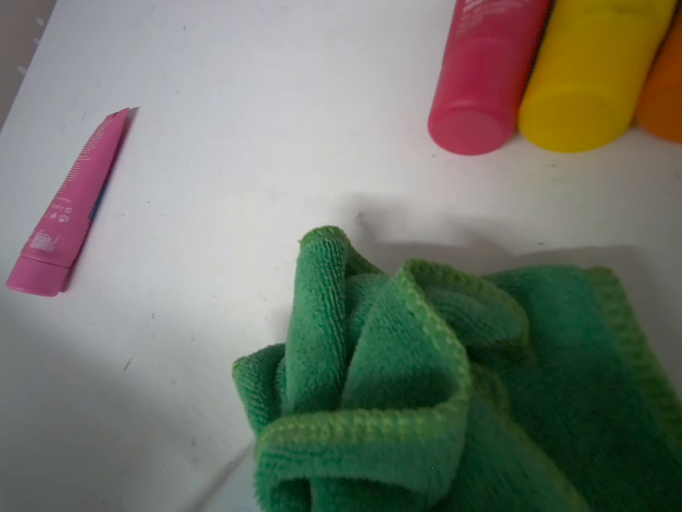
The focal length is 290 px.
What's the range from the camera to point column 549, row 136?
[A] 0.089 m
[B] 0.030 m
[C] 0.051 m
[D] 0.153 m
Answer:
A
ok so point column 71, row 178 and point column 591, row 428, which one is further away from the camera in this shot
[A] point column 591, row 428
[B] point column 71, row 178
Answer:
B
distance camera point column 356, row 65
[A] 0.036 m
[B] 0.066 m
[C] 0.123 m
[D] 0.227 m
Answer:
C
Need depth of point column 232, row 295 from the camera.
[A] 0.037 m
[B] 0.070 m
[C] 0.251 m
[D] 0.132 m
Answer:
D
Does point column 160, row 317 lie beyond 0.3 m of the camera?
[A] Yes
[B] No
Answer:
B
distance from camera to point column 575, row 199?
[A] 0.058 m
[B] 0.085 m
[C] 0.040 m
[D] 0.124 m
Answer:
B
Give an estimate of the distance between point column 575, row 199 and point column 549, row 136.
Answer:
0.019 m
